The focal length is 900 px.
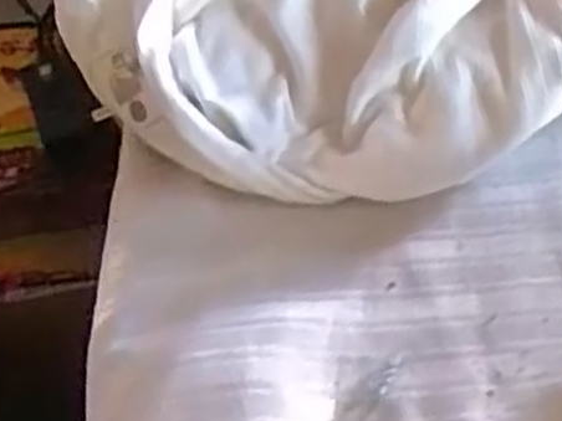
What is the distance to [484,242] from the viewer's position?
34.2 centimetres

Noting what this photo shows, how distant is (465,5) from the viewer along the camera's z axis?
1.174 ft

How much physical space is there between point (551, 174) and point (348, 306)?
103 millimetres

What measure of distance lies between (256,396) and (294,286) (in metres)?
0.049

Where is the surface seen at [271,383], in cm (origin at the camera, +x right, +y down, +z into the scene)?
(-0.3, 5.6, 30.3)

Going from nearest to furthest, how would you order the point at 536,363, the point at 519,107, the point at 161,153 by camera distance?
the point at 536,363 → the point at 519,107 → the point at 161,153

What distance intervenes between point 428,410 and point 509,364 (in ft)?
0.109

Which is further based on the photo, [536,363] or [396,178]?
[396,178]

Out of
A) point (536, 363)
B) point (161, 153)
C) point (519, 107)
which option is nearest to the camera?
point (536, 363)

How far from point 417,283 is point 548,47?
10.7cm

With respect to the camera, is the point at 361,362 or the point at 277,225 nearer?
the point at 361,362

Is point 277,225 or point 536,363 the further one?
point 277,225

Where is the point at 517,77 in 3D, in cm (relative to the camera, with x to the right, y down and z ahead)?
(9.2, -5.2, 34.1)

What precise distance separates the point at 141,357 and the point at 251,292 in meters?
0.044

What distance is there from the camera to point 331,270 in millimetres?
337

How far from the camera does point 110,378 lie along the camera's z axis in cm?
32.8

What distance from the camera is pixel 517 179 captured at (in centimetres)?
35.9

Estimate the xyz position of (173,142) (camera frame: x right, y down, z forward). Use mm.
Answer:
(-43, -28, 367)

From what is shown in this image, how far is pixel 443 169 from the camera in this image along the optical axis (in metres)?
0.348

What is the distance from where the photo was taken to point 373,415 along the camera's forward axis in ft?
0.994

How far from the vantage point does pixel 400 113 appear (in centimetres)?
35.2

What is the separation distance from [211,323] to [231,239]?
1.68 inches

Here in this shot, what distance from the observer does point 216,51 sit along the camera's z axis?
37.6 centimetres
